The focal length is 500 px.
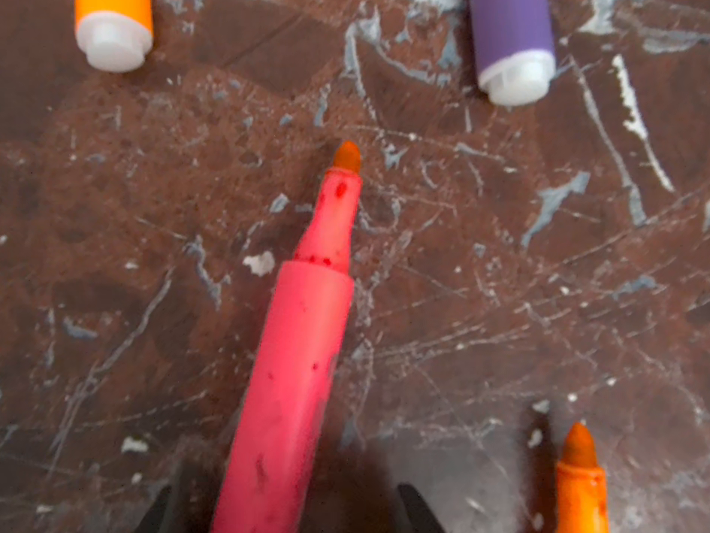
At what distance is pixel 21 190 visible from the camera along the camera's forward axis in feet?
0.33

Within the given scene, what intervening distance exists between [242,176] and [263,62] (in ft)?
0.08

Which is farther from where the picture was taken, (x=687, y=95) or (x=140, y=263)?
(x=687, y=95)

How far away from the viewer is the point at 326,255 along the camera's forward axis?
3.78 inches

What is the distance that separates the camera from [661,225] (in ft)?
0.40

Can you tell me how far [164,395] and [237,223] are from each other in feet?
0.12

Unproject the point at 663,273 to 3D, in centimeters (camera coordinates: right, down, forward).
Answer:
(6.6, 0.1, 12.1)

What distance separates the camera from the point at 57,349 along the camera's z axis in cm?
9.8

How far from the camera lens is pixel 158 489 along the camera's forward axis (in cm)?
9.8

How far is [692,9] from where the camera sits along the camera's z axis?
0.429 feet

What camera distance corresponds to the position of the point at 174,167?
0.11m

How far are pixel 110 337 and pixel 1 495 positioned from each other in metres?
0.03

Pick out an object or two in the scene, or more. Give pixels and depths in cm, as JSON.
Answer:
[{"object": "slim pink-red marker pen", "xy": [297, 362], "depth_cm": 8.9}]

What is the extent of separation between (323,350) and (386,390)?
2.3 centimetres

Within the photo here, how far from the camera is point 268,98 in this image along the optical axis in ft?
0.36

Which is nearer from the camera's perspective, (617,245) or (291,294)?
(291,294)

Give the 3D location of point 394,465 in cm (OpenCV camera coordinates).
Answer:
(0.7, 3.7, 10.6)
